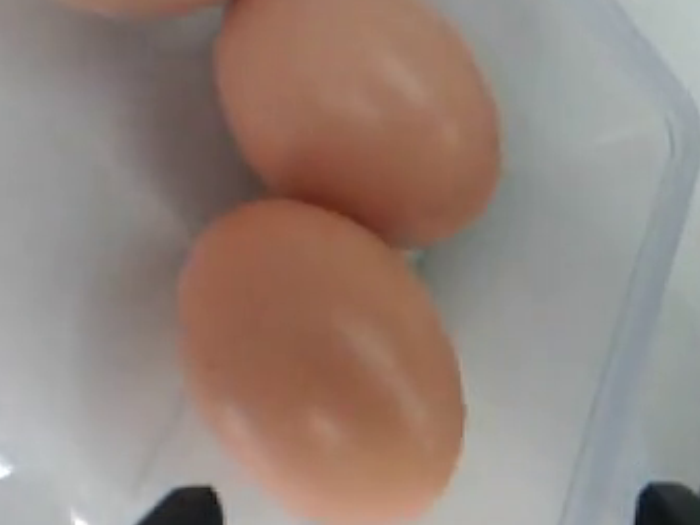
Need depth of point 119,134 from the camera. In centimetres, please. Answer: 18.8 cm
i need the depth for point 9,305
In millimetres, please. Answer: 171 mm
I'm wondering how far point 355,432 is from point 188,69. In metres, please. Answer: 0.084 m
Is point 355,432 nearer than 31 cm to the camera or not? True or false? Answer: true
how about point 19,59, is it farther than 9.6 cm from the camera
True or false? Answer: true
